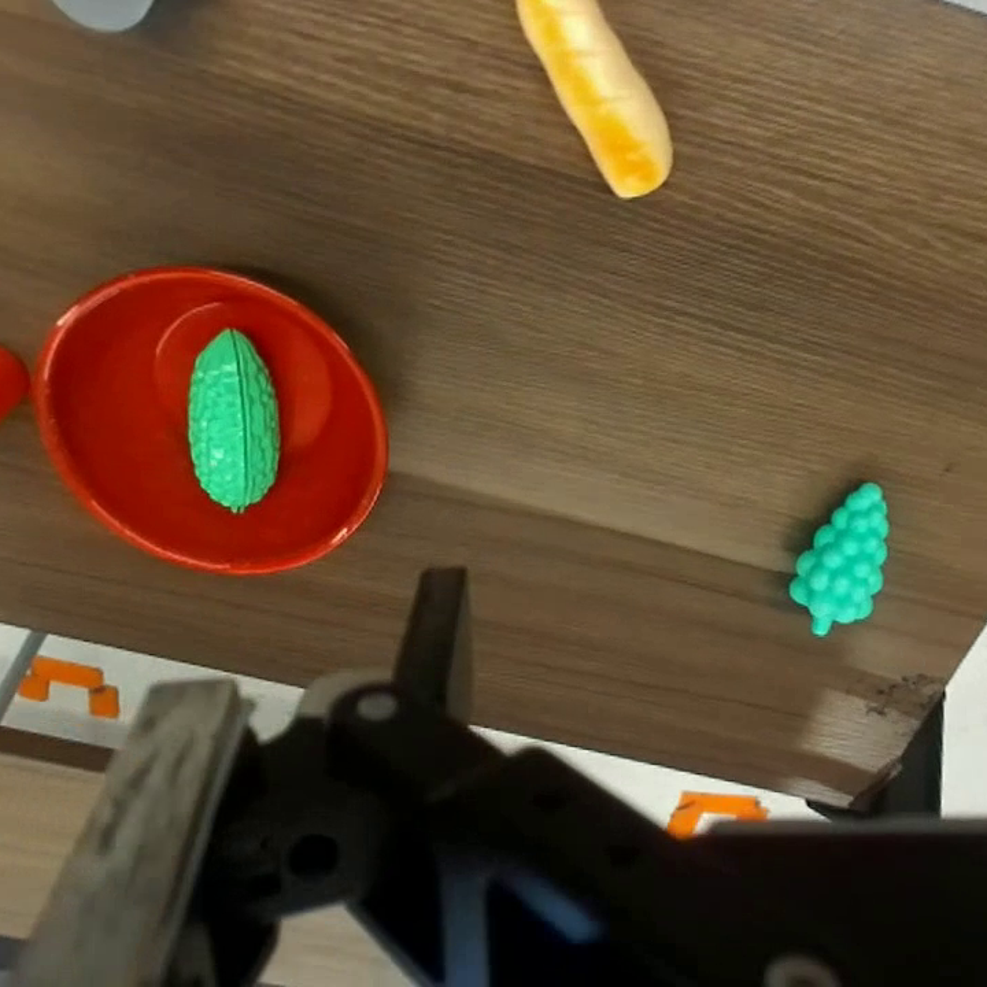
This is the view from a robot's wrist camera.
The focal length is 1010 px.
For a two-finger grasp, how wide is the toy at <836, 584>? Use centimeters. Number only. 3.7
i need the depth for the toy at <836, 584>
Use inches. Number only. 20.3
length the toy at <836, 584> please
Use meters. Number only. 0.084
